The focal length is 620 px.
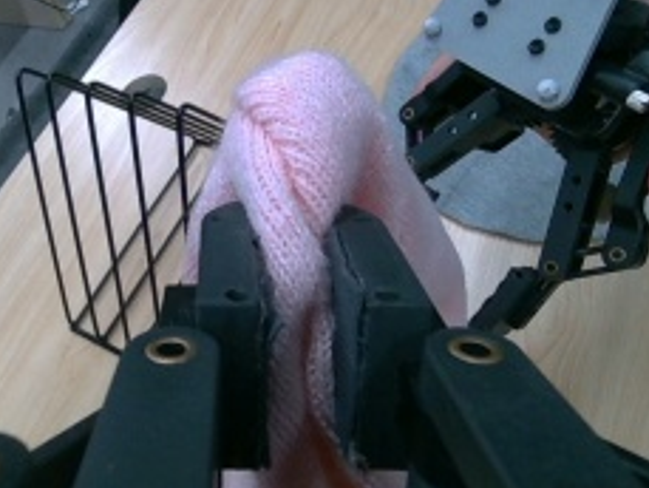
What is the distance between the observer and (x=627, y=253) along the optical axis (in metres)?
0.234

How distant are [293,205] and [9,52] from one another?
1.898 metres

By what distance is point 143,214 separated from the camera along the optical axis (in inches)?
13.99

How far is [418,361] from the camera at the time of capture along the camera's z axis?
8.1 centimetres

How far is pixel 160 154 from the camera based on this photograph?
0.520 m

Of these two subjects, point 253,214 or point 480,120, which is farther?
point 480,120

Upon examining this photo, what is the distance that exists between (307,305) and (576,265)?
185mm

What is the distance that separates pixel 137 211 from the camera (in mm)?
491

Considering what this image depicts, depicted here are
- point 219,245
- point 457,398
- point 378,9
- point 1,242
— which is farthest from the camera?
point 378,9

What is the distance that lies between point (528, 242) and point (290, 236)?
1.164ft

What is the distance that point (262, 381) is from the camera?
0.272ft

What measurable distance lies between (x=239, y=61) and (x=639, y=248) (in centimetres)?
41.8

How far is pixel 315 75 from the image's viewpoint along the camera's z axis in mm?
109

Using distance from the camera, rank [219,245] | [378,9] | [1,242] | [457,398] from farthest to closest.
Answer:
[378,9] → [1,242] → [219,245] → [457,398]

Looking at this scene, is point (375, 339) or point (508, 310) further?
point (508, 310)

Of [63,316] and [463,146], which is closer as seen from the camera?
[463,146]

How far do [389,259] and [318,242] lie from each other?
0.45 inches

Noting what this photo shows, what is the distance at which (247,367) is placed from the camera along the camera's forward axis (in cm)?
7.9

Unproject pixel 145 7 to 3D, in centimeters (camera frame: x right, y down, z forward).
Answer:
(-19.3, -25.8, 63.9)

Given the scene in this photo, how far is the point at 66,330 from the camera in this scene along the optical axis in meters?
0.445

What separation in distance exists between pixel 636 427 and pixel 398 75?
294 mm

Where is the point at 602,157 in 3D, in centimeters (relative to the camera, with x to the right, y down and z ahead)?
(9.8, -3.1, 23.8)

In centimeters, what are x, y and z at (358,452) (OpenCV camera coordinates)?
(0.4, 2.8, 8.7)
